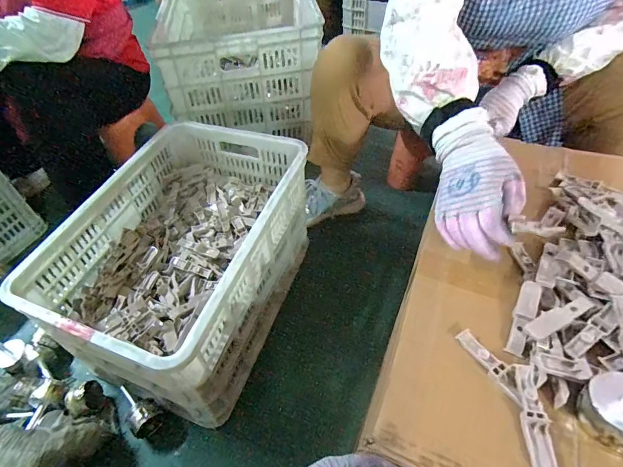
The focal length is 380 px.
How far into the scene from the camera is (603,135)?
0.756 m

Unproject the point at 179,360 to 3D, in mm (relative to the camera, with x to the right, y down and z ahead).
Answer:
(-180, 173, 497)

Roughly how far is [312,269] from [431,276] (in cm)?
45.8

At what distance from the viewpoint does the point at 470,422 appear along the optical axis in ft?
1.334

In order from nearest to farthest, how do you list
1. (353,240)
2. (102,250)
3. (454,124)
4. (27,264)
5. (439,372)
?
(439,372)
(454,124)
(27,264)
(102,250)
(353,240)

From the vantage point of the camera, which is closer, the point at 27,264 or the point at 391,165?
the point at 27,264

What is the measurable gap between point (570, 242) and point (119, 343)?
0.659 m

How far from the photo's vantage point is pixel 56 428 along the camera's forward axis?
63.3 cm

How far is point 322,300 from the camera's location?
0.905m

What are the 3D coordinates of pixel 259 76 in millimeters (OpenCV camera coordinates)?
(-152, -448, 1068)

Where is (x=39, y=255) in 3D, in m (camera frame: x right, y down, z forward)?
(-0.490, 0.039, 0.633)

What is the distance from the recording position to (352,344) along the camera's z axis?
0.839m

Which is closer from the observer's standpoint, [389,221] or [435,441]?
[435,441]

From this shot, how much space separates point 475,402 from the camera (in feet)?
1.369

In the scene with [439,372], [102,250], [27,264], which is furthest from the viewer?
[102,250]

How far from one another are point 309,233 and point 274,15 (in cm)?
109.4

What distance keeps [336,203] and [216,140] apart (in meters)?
0.352

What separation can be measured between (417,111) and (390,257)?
0.457 meters

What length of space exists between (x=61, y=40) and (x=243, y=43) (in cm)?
43.8

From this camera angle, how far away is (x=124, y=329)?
635 mm

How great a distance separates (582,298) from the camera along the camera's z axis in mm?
480

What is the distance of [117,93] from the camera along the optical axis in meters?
1.128

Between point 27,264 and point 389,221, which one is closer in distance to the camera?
point 27,264
